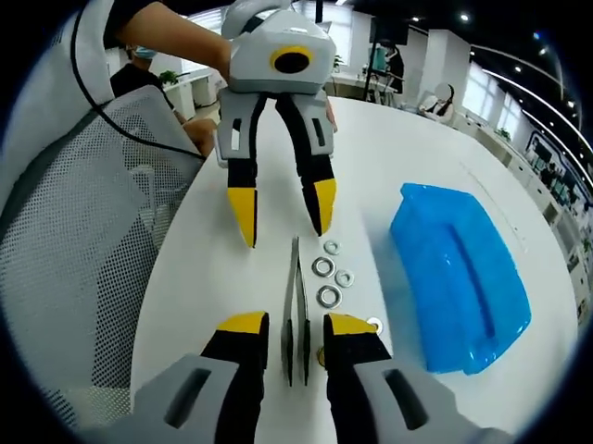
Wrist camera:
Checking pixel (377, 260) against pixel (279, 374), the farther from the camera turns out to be pixel (377, 260).
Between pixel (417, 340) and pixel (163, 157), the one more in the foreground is pixel (417, 340).
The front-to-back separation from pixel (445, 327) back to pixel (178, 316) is 28mm.
